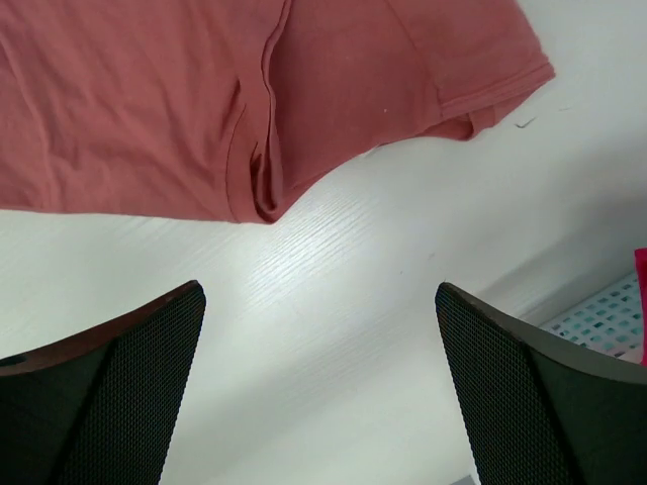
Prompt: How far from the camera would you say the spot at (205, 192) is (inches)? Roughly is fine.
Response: 12

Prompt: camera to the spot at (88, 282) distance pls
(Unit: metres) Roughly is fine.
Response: 0.32

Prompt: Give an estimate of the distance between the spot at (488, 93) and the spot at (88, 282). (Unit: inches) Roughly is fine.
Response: 13

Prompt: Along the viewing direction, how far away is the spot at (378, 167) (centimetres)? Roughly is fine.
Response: 30

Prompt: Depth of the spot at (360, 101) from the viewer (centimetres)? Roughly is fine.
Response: 28

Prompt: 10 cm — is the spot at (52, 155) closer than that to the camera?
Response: No

